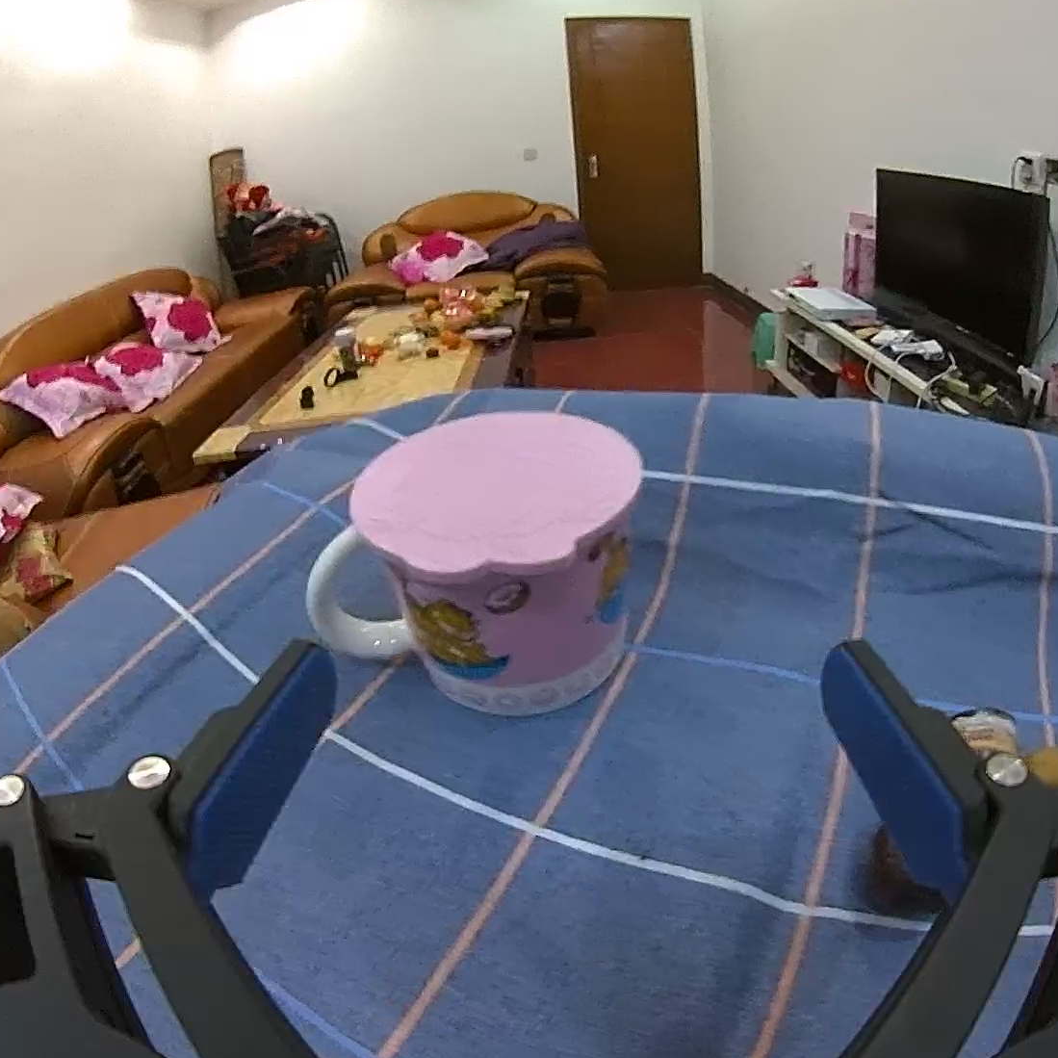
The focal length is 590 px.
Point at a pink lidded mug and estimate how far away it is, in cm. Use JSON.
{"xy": [506, 570], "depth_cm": 16.1}
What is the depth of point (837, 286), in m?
2.37
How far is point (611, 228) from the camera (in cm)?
390.3
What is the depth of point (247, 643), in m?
0.22
